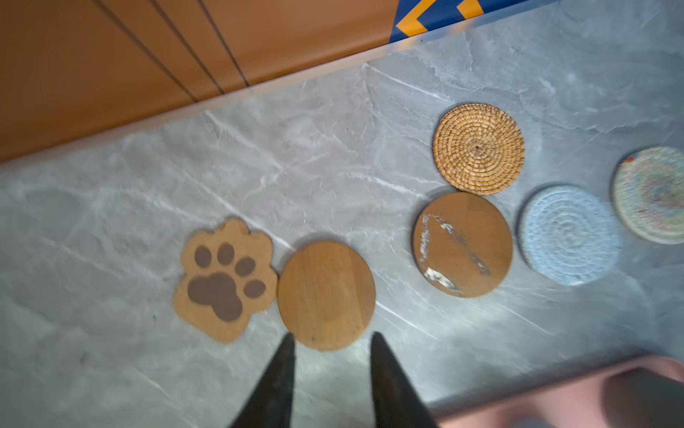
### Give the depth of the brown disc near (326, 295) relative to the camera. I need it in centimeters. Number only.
26.4

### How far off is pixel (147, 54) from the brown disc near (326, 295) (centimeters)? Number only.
30.0

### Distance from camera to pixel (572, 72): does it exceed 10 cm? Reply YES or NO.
YES.

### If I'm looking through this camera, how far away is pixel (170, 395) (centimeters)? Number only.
26.7

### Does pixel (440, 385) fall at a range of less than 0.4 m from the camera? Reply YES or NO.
YES.

